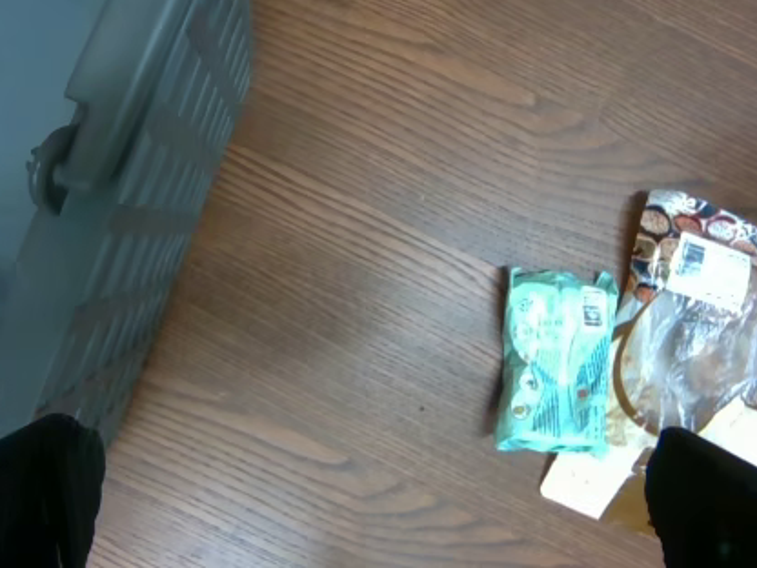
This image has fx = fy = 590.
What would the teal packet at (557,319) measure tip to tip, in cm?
11.7 centimetres
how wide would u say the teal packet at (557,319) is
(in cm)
7.0 centimetres
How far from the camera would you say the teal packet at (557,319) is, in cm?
38.9 centimetres
